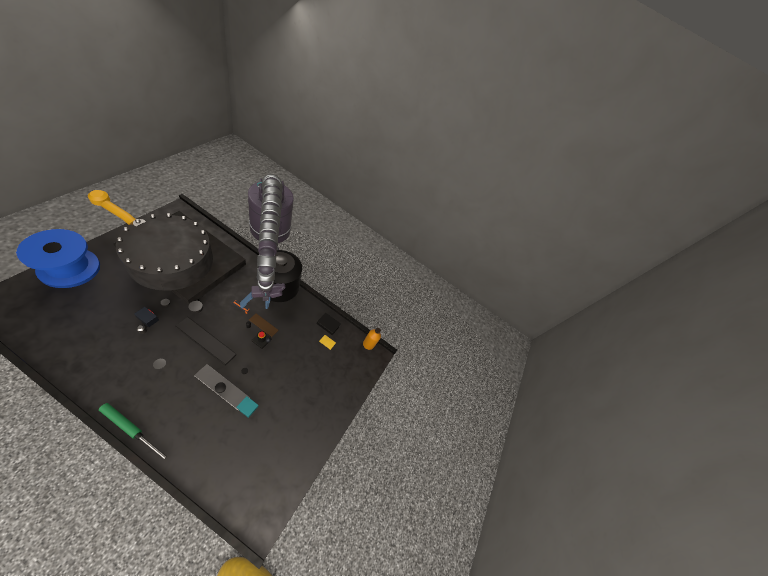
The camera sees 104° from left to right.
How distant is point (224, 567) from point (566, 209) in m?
3.433

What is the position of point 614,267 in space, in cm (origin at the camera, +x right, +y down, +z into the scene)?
(200.4, -17.8, 263.5)

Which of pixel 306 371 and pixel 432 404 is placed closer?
pixel 306 371

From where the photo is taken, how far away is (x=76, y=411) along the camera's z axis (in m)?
1.352

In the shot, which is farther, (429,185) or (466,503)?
(429,185)

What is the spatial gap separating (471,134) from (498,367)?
7.550 ft

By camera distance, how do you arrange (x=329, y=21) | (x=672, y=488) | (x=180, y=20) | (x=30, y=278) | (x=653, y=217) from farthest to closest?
(x=180, y=20) → (x=329, y=21) → (x=653, y=217) → (x=30, y=278) → (x=672, y=488)

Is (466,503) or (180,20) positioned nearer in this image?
(466,503)

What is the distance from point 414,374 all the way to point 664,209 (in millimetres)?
2344

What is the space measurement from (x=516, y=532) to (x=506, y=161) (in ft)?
9.023

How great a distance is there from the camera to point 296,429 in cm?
161.1

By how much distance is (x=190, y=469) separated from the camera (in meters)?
1.388

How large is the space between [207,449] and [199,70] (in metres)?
3.619

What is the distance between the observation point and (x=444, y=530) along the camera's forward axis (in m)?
2.262

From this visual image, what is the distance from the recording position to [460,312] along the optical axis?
3.499m

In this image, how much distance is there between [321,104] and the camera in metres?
3.077

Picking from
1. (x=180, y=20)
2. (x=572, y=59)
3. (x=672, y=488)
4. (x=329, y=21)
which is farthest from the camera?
(x=180, y=20)

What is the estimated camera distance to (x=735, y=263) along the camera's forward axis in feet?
6.036

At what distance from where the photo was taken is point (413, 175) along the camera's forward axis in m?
3.053

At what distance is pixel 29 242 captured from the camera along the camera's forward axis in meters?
1.537

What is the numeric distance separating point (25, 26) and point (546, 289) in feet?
14.885

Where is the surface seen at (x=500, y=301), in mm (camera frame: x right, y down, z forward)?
(1342, 155, 3490)

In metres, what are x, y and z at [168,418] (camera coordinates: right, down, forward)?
(-1.042, 0.631, 1.466)
